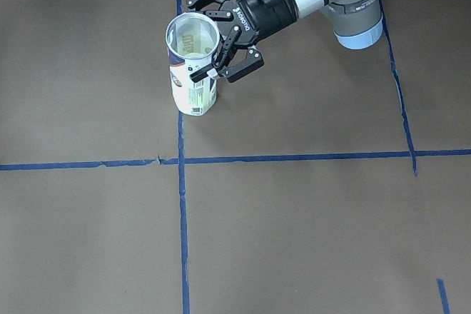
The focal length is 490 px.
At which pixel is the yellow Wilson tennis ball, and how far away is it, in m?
(189, 41), 0.759 m
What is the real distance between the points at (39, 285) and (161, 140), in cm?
29.3
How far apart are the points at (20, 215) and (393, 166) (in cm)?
62.4
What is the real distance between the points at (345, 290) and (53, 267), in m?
0.452
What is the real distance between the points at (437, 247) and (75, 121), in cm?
63.6
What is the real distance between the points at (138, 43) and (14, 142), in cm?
27.8
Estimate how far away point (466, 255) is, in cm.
78.6
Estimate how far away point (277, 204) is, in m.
0.815
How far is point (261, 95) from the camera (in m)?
0.888
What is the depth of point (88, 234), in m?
0.779
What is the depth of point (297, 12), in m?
0.687
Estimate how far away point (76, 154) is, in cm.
83.2
